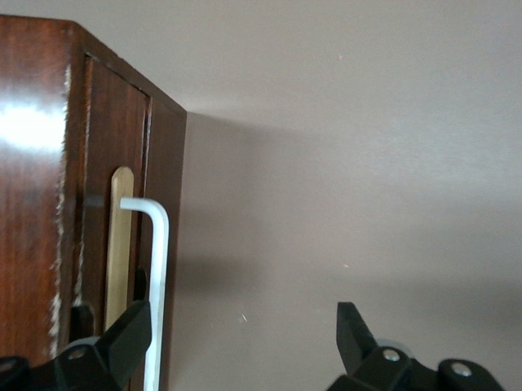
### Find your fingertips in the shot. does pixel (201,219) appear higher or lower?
Higher

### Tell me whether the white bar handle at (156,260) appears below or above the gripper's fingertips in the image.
Above

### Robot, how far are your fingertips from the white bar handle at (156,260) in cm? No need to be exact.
About 8 cm

